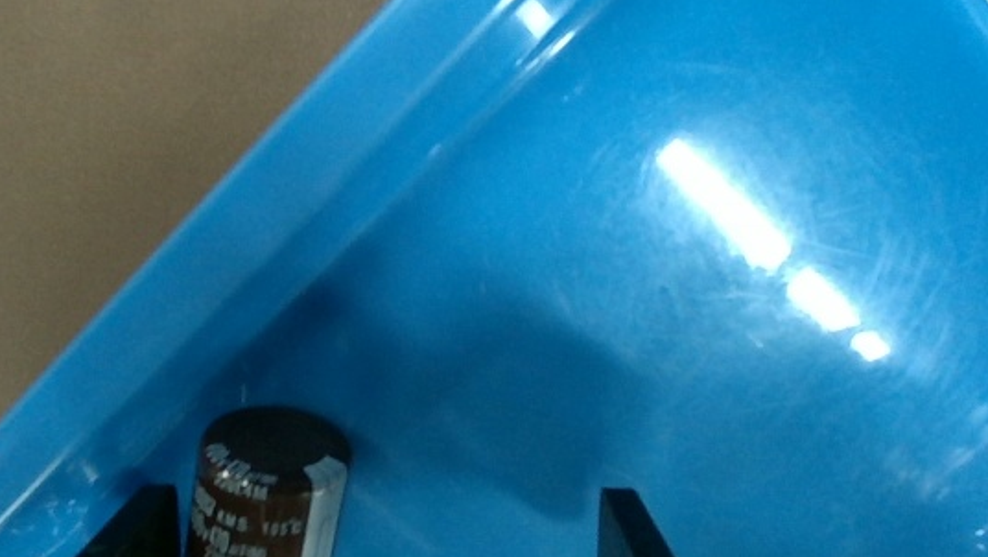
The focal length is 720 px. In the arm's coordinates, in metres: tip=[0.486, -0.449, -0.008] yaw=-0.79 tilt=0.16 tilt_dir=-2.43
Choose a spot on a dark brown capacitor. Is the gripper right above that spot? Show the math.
Dark brown capacitor: at (260, 545)
Where the gripper would land: (388, 529)
Offset right in the image ≈ -0.021 m
Offset up in the image ≈ 0.017 m (measured parallel to the ground, though from here the point appears below the landing spot)
Image right, in the arm's axes = (cos(yaw), sin(yaw)) = (cos(-0.79), sin(-0.79)) = (0.704, -0.710)
Image up, in the arm's axes = (-sin(yaw), cos(yaw)) = (0.710, 0.704)
Move = offset right × image right + offset up × image up = -0.021 × (0.704, -0.710) + 0.017 × (0.710, 0.704) = (-0.003, 0.027) m
Goal = tip + move = (0.486, -0.449) + (-0.003, 0.027) = (0.483, -0.422) m
Distance to move = √((-0.003)² + 0.027²) = 0.027 m
Lined up (within 0.02 m)? 0.027 ≥ 0.02, so no
